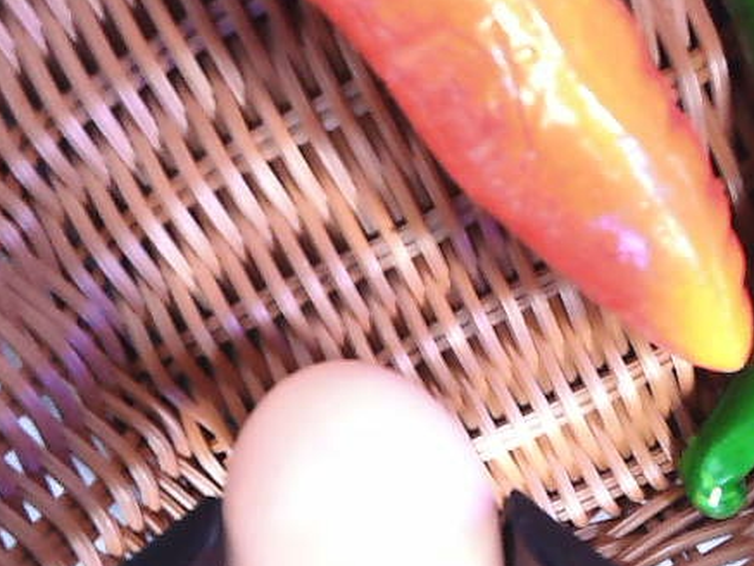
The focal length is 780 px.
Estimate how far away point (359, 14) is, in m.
0.100
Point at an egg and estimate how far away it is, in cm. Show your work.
Location: (363, 515)
Edges: (229, 560), (499, 538)
Apparent span = sqrt((499 - 229)^2 + (560 - 538)^2) = 271 px
Real span: about 3.9 cm
Distance = focal length * real span / apparent span = 780 * 3.9 / 271 = 11.2 cm
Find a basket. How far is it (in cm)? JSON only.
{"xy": [114, 188], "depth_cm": 13.5}
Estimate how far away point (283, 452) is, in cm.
11.0
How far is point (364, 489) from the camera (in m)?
0.106
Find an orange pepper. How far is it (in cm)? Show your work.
Location: (485, 16)
Edges: (448, 172), (633, 19)
Apparent span = sqrt((633 - 448)^2 + (172 - 19)^2) = 240 px
Real span: about 3.3 cm
Distance = focal length * real span / apparent span = 780 * 3.3 / 240 = 10.7 cm
